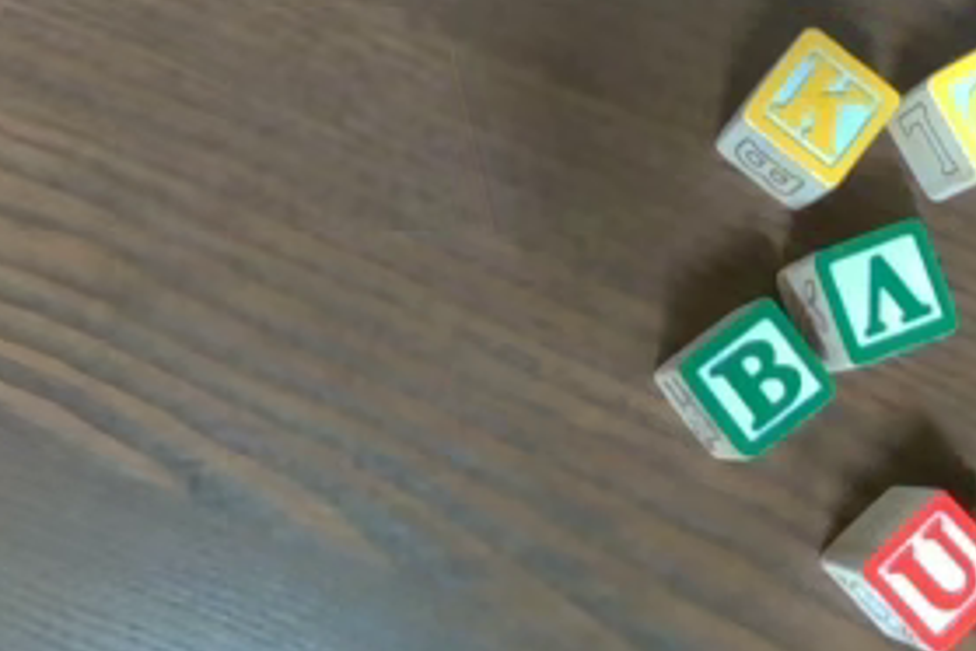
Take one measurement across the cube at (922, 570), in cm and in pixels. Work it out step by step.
Actual size ≈ 3.7 cm
Edges: (869, 512), (973, 625)
Size in the image = √((973 - 869)² + (625 - 512)²) = 154 px
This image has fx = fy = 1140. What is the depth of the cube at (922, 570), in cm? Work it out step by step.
Depth = focal length · actual size / size in the image = 1140 · 3.7 / 154 = 27.4 cm
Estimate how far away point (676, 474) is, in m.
0.310
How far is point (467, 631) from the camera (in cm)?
30.7
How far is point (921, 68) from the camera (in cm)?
31.4
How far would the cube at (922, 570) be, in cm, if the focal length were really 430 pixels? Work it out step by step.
Depth = focal length · actual size / size in the image = 430 · 3.7 / 154 = 10.3 cm
